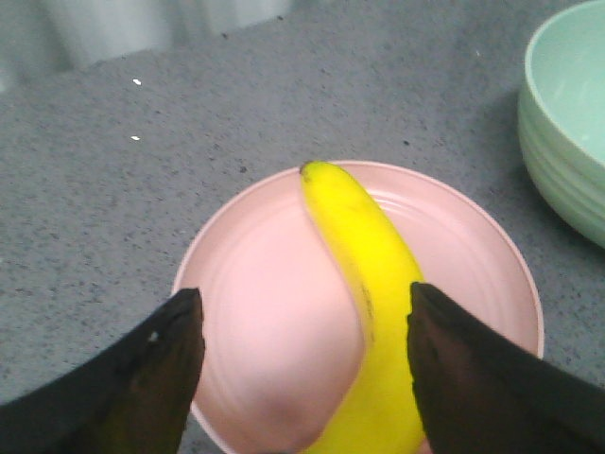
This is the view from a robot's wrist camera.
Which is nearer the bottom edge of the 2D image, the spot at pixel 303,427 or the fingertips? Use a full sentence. The spot at pixel 303,427 is nearer the bottom of the 2D image than the fingertips.
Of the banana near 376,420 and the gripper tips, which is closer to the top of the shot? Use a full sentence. The gripper tips are closer to the top edge than the banana near 376,420.
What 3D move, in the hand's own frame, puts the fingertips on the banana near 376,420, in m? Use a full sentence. My fingers reach the banana near 376,420 once I move 0.032 m to the right, 0.081 m down and 0.056 m forward.
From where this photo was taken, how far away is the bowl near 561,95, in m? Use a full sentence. The bowl near 561,95 lies at roughly 0.323 m from the camera.
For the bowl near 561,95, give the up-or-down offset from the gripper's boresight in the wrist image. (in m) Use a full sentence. Aligning the fingers with the bowl near 561,95, as seen in the wrist camera, takes a vertical move of 0.031 m up.
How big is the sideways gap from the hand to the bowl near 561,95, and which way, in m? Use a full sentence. The left/right gap between the gripper fingers and the bowl near 561,95 measures 0.181 m to the right.
